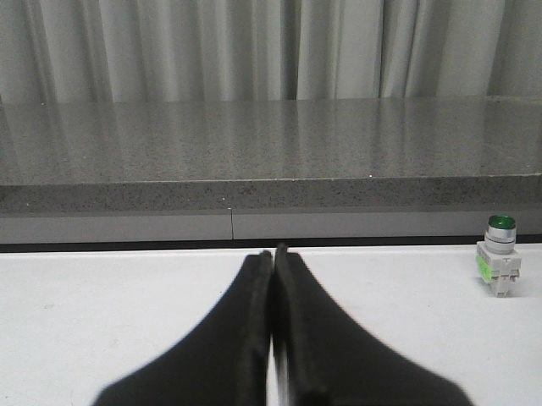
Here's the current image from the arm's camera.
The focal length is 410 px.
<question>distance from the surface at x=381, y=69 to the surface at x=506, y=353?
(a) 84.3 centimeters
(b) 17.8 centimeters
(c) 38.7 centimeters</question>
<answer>a</answer>
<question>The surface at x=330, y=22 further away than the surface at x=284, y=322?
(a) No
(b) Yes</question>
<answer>b</answer>
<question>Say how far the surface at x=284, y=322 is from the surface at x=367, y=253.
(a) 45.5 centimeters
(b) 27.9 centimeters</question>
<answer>a</answer>
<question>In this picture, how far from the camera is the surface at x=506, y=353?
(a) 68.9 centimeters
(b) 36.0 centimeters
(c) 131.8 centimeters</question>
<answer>b</answer>
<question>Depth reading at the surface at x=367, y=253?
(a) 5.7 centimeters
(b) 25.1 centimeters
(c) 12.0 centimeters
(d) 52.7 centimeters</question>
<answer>d</answer>
